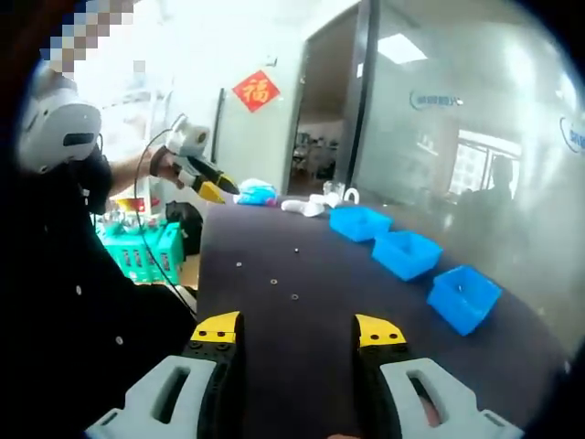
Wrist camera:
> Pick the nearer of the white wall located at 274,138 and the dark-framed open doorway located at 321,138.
the dark-framed open doorway
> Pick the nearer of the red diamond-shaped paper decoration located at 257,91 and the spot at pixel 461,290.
the spot at pixel 461,290
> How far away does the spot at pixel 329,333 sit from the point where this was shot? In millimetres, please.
213 mm
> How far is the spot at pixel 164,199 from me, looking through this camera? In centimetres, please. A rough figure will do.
156 cm
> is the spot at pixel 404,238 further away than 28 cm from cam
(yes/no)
yes
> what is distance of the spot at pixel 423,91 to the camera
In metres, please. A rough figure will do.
0.52 m
